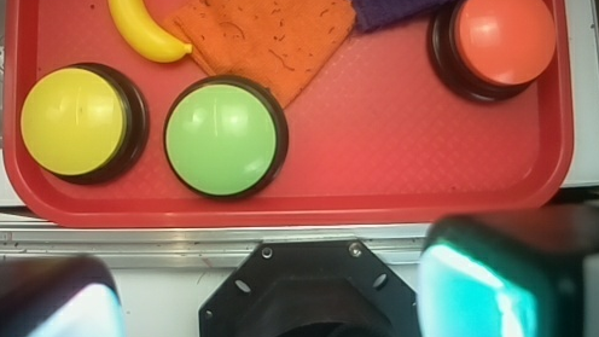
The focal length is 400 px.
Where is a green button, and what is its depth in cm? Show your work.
Pixel: (224, 138)
Endpoints: (164, 137), (288, 137)
Size in pixels = 288 - 164 = 124 px
Actual size ≈ 8.0 cm
Depth = focal length · actual size / size in pixels = 400 · 8.0 / 124 = 25.8 cm
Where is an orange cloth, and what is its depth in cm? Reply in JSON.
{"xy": [266, 11], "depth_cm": 27.6}
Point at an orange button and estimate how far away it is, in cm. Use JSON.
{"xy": [501, 36], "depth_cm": 26.0}
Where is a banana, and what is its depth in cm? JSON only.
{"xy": [137, 9], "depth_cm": 26.9}
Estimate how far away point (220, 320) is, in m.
0.26
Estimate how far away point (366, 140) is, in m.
0.29
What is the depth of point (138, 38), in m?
0.27
